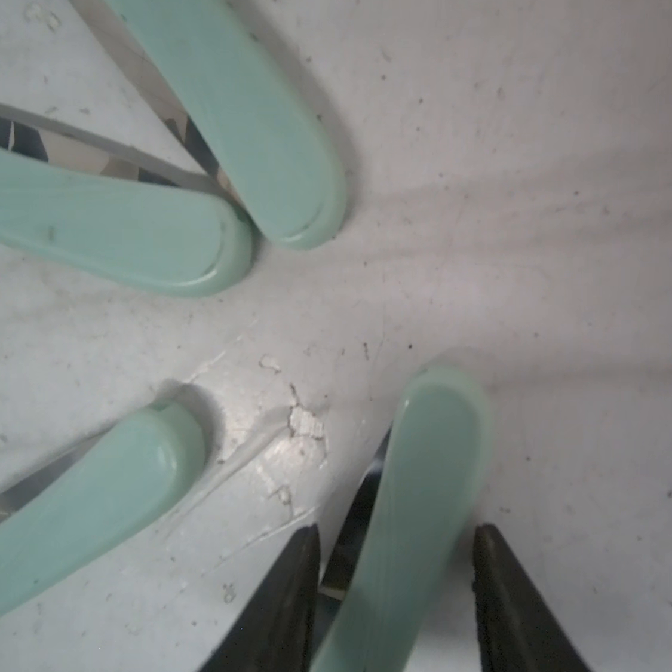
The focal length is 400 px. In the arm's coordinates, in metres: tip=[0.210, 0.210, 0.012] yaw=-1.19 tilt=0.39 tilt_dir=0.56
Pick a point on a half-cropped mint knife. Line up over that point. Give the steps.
Half-cropped mint knife: at (436, 445)
Where the gripper would land: (398, 548)
Error right in the picture ≈ 0.008 m
Error up in the picture ≈ 0.025 m
Picture right, in the arm's axes = (cos(yaw), sin(yaw)) = (cos(-1.19), sin(-1.19)) = (0.372, -0.928)
Picture up, in the arm's axes = (-sin(yaw), cos(yaw)) = (0.928, 0.372)
Move = error right * picture right + error up * picture up = 0.008 * (0.372, -0.928) + 0.025 * (0.928, 0.372) = (0.026, 0.002) m
New position = tip + move = (0.210, 0.210) + (0.026, 0.002) = (0.236, 0.212) m
Distance to move = sqrt(0.026^2 + 0.002^2) = 0.026 m
Lined up before moving (within 0.02 m)? 0.026 >= 0.02, so no
